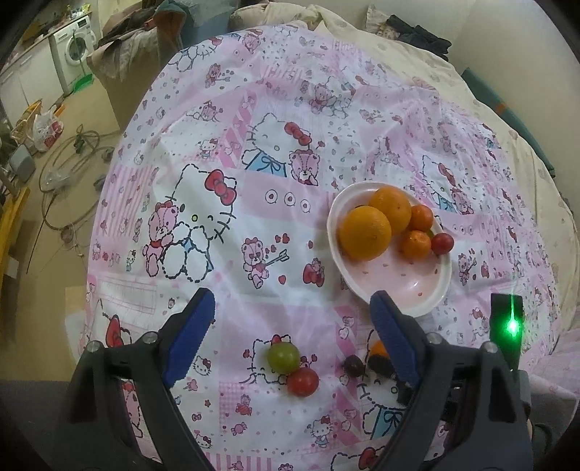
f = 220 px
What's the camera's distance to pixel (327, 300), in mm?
~233 mm
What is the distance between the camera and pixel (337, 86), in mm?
~388 mm
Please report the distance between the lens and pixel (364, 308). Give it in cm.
~23.7 cm
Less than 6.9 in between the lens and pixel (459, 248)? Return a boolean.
false
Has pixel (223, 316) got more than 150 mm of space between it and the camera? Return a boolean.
true
